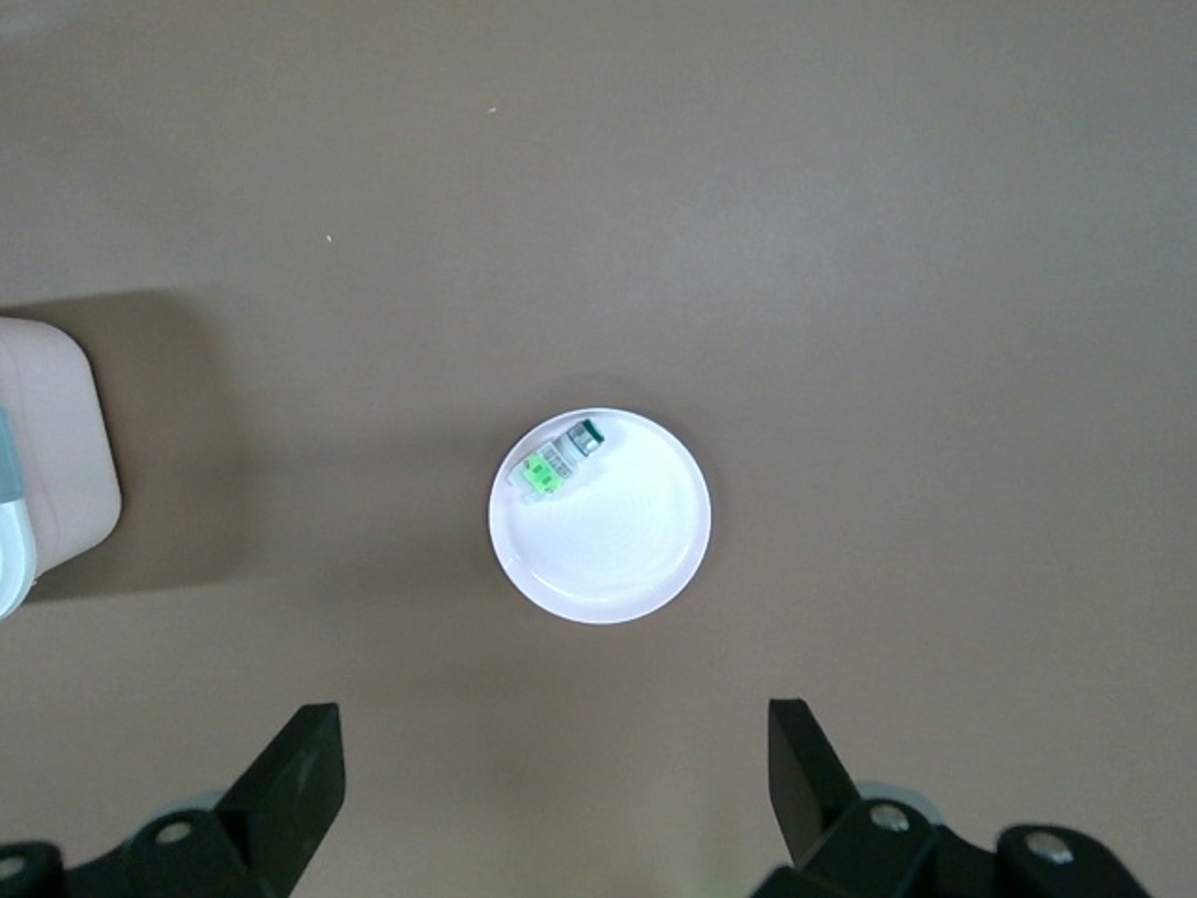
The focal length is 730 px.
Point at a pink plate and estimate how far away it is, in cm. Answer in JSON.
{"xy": [627, 545], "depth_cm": 62.1}
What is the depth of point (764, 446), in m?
0.606
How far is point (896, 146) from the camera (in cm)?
56.2
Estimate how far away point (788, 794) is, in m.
0.134
